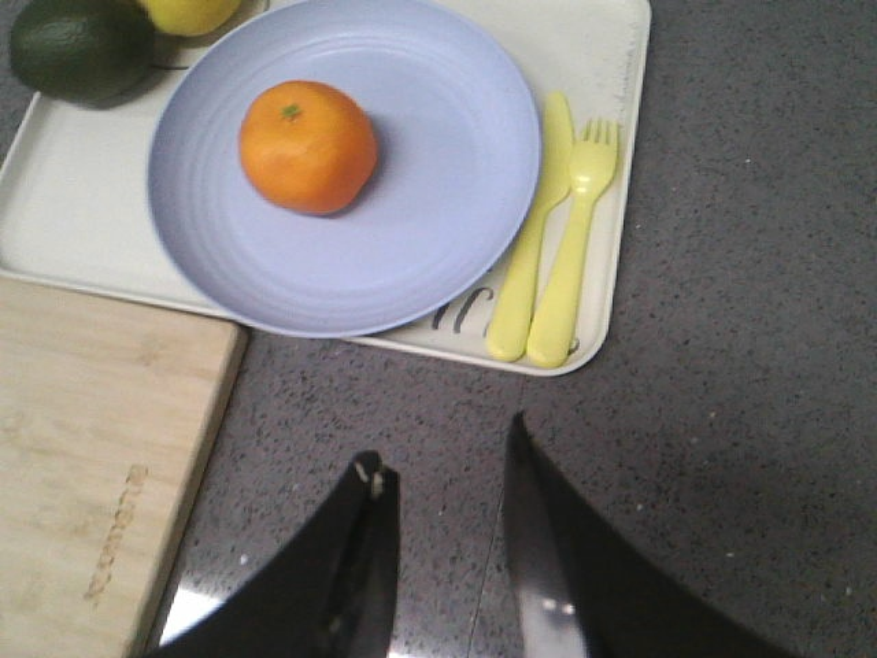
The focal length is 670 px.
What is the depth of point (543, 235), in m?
0.376
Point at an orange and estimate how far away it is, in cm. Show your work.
Position in the image: (309, 144)
Edges: (246, 116), (368, 178)
Apparent size = sqrt((368 - 246)^2 + (178 - 116)^2) = 137 px
Real size ≈ 7.1 cm
Depth = focal length * real size / apparent size = 670 * 7.1 / 137 = 34.7 cm
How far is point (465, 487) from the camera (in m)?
0.342
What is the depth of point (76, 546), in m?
0.338
